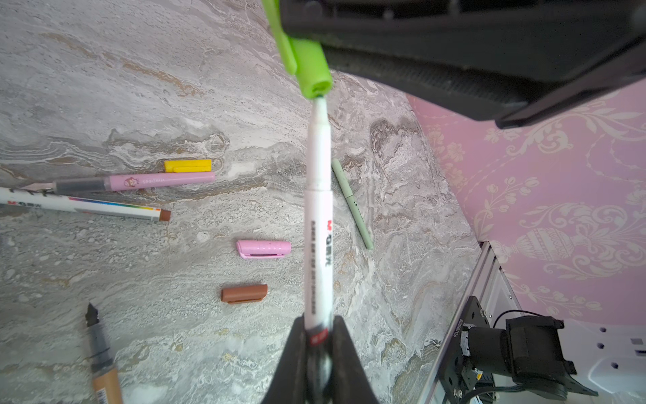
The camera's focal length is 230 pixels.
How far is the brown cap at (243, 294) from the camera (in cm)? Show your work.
True size ≈ 4.2 cm
Edge pixels: (220, 297), (267, 292)
Size in the image = √((267 − 220)² + (297 − 292)²) = 47 px
Depth = focal length × true size ÷ size in the image = 230 × 4.2 ÷ 47 = 20.6 cm
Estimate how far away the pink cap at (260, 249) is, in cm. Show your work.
True size ≈ 5.6 cm
Edge pixels: (237, 249), (290, 249)
Size in the image = 290 − 237 = 53 px
Depth = focal length × true size ÷ size in the image = 230 × 5.6 ÷ 53 = 24.3 cm
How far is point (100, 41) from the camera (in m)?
0.215
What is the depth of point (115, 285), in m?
0.173
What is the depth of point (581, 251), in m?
0.505
